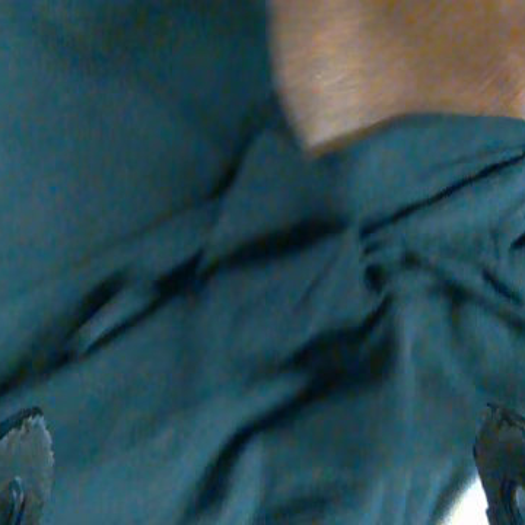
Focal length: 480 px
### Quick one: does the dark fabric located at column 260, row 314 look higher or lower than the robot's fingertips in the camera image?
higher

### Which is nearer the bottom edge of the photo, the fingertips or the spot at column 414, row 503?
the spot at column 414, row 503

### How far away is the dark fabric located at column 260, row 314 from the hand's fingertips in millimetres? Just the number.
132

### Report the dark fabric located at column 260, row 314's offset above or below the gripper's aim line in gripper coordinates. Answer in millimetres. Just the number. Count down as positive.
49

